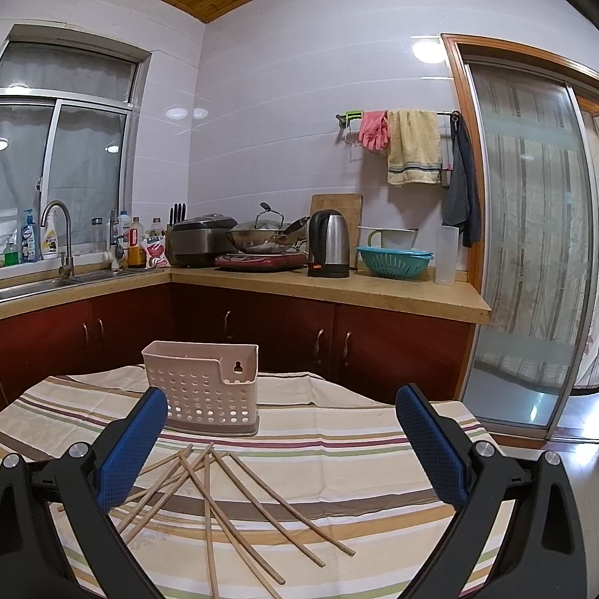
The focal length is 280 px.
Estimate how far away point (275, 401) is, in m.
0.559
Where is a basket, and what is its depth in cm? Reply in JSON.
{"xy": [208, 381], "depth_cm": 41.2}
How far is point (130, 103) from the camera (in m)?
1.295
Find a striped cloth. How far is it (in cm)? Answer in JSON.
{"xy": [333, 450], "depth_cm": 40.1}
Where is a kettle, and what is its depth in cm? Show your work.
Location: (328, 229)
Edges: (308, 243), (349, 243)
Size in pixels = 349 - 308 = 41 px
True size ≈ 13.9 cm
Depth = focal length * true size / size in pixels = 280 * 13.9 / 41 = 94.9 cm
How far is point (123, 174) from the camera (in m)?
1.423
